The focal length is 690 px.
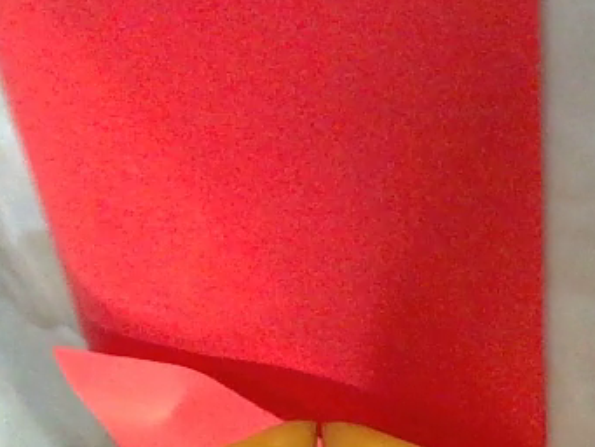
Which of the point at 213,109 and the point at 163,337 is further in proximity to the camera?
the point at 163,337

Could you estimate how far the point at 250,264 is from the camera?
0.106 meters

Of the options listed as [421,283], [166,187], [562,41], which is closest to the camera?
[562,41]

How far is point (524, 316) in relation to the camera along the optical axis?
0.257 feet

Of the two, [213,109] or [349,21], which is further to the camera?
[213,109]

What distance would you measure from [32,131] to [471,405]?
0.318 feet

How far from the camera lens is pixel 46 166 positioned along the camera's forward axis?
13.6 centimetres

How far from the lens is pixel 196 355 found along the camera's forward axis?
12.5 cm

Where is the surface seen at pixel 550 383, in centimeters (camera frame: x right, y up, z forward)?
(2.9, -1.9, 8.0)

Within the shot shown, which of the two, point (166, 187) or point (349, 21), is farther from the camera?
point (166, 187)

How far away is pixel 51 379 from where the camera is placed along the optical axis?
0.174 m

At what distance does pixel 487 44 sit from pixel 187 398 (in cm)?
8.9

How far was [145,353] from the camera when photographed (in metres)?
0.137

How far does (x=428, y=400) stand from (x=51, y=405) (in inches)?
4.78

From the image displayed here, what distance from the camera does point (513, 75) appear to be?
0.068 metres

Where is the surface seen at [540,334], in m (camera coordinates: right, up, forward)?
(0.028, -0.013, 0.078)

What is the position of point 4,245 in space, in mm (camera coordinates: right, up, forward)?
(-69, -5, 163)

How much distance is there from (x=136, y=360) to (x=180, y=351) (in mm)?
13

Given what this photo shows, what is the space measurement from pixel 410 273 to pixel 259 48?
0.035 metres

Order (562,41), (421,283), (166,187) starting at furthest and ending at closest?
(166,187)
(421,283)
(562,41)

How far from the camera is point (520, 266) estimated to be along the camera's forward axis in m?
0.076

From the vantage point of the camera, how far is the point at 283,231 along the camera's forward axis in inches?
3.88

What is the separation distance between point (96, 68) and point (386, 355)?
0.215 feet
